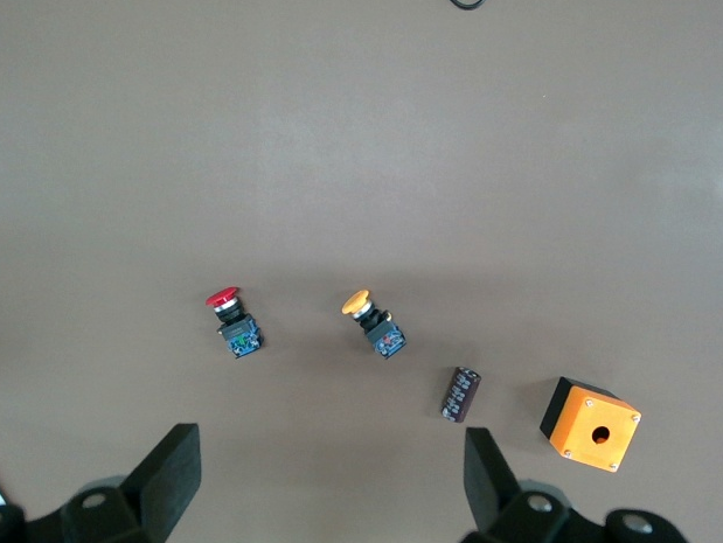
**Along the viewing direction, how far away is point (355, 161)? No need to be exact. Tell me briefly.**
The camera is 21 in from point (355, 161).

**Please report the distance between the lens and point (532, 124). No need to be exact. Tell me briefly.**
I'd estimate 20 in.

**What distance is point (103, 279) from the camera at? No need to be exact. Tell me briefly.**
Somewhere near 21 in.

